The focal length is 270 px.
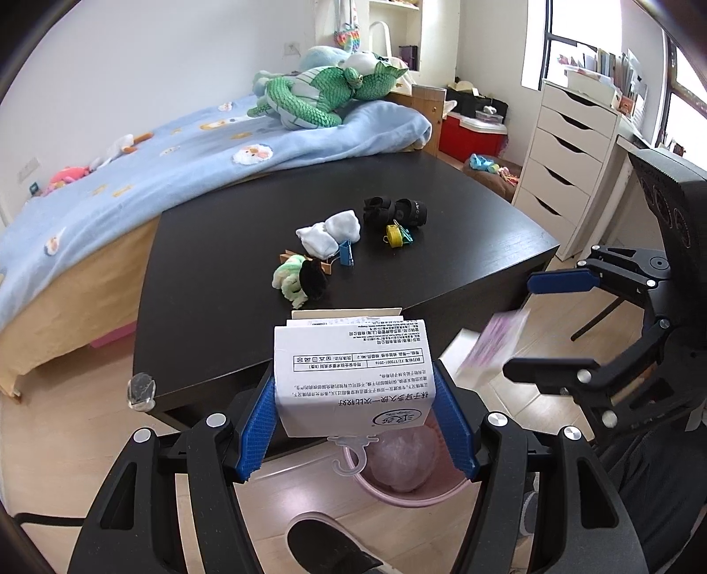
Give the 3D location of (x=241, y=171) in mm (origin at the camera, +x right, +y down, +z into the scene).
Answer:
(-220, -246, 446)

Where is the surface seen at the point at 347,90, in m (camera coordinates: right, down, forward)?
(-0.023, -0.526, 0.535)

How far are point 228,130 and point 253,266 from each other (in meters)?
0.767

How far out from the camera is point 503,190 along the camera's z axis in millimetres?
1135

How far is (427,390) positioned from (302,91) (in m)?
0.681

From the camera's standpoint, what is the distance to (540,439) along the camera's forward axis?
0.223 ft

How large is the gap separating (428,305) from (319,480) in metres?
0.433

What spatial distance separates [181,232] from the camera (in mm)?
355

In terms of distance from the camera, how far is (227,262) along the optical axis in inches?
11.86

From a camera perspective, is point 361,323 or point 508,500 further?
point 361,323

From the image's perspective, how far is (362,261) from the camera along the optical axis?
299mm

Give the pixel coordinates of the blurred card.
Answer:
[491,349]

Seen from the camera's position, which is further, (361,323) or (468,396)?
(361,323)

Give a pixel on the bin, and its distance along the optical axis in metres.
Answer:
(398,468), 0.440 metres

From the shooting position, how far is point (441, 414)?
0.095m

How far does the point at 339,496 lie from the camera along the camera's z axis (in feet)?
1.432

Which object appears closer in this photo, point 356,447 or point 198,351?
point 356,447

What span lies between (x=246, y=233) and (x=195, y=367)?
0.199 metres

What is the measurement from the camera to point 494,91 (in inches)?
48.83

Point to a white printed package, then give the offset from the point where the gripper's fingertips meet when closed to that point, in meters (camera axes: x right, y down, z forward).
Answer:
[354, 375], offset (-0.001, -0.005, -0.027)
